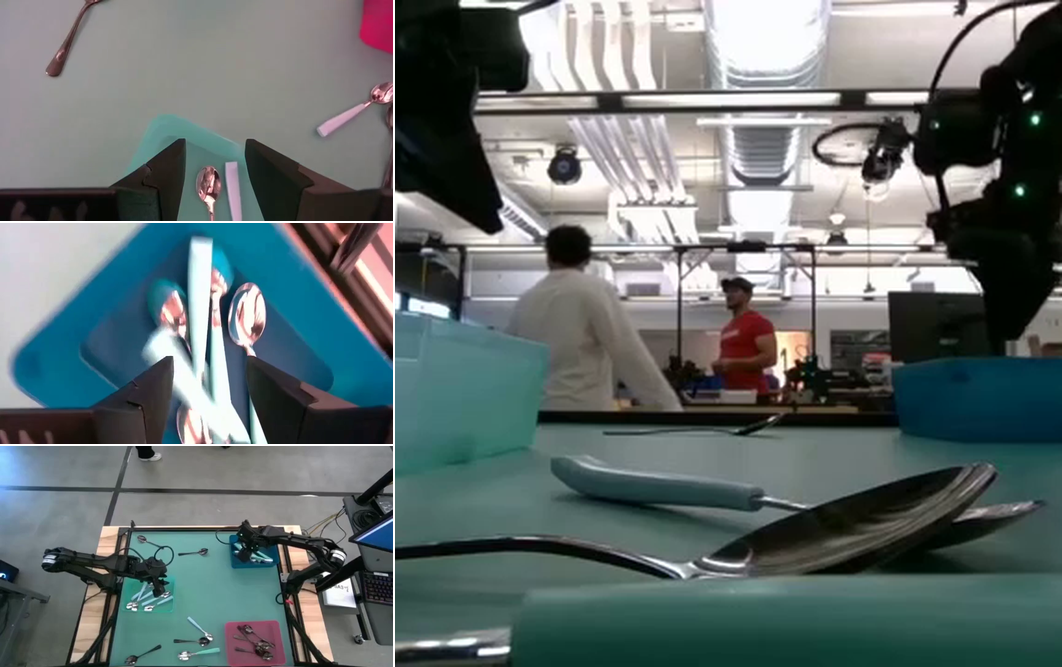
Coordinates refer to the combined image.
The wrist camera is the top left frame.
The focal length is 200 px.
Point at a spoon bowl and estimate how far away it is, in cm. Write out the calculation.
Location: (208, 184)
Edge pixels: (197, 193), (219, 193)
Span in pixels = 219 - 197 = 22 px
Actual span ≈ 2.6 cm
Distance from the camera = focal length * actual span / span in pixels = 200 * 2.6 / 22 = 23.6 cm
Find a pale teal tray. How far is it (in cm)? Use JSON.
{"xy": [160, 132], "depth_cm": 24.8}
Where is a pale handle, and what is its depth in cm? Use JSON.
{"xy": [232, 184], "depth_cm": 23.9}
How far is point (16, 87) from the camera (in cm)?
24.0
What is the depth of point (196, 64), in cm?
27.7
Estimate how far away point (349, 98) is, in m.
0.294
